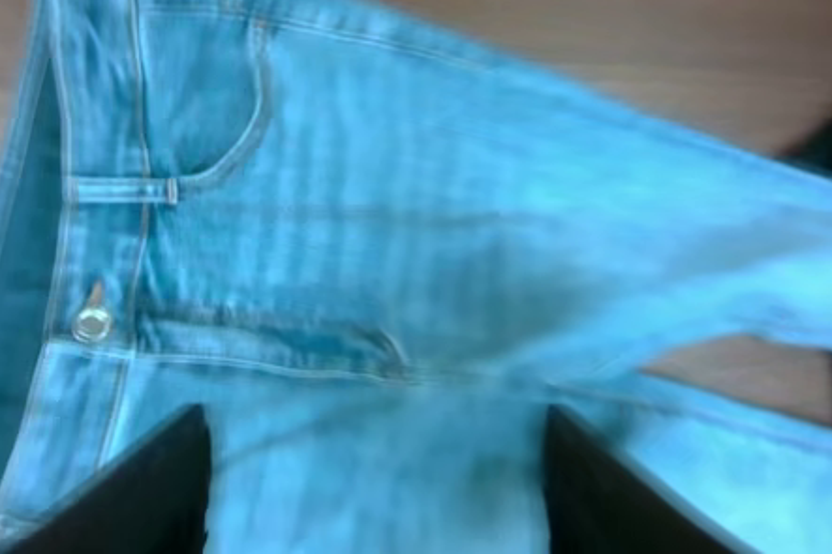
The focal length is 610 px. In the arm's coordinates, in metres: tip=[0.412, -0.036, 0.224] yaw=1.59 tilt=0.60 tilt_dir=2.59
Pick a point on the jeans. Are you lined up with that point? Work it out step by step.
Jeans: pixel (344, 233)
Where the gripper would land if lowered straight down: (220, 300)
Error right in the picture ≈ 0.066 m
Error up in the picture ≈ 0.035 m
Picture right, in the arm's axes = (cos(yaw), sin(yaw)) = (cos(1.59), sin(1.59)) = (-0.019, 1.000)
Picture up, in the arm's axes = (-sin(yaw), cos(yaw)) = (-1.000, -0.019)
Move = error right × picture right + error up × picture up = 0.066 × (-0.019, 1.000) + 0.035 × (-1.000, -0.019) = (-0.036, 0.065) m
Goal = tip + move = (0.412, -0.036) + (-0.036, 0.065) = (0.376, 0.029) m
Length of the move = √((-0.036)² + 0.065²) = 0.074 m
Lined up (within 0.02 m)? 0.074 ≥ 0.02, so no
